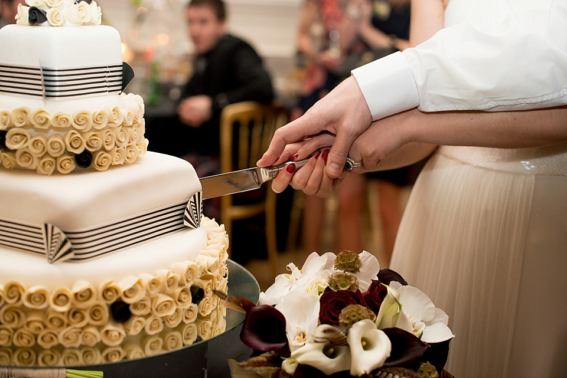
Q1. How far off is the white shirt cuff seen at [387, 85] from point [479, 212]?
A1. 11.4 inches

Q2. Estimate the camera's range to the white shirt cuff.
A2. 46.1 inches

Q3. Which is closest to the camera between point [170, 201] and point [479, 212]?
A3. Point [170, 201]

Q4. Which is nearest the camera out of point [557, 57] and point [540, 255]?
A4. Point [557, 57]

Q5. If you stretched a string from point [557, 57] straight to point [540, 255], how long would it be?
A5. 12.6 inches

